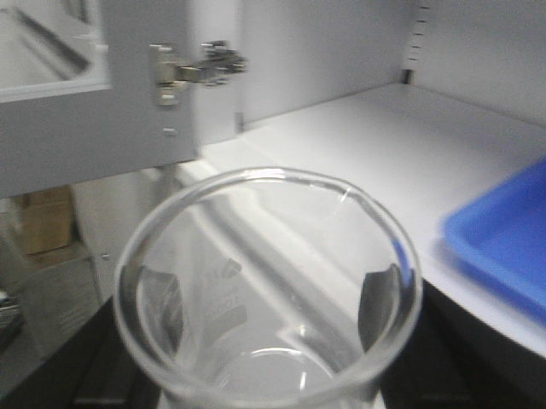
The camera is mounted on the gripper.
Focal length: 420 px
Distance of the spot at pixel (212,47) from the lens? Use millimeters.
434 millimetres
In terms of depth, which comes first from the camera: the spot at pixel (449,376) or the spot at pixel (495,256)?
the spot at pixel (449,376)
Of the two, the spot at pixel (148,377) and the spot at pixel (437,264), which one is farther back?
the spot at pixel (437,264)
how far the spot at pixel (449,376) from the spot at pixel (437,264)
Use millimeters.
281 millimetres
Tell me how far into the scene the spot at pixel (129,148) sits, measured from the camera. Use millimeters.
438 millimetres
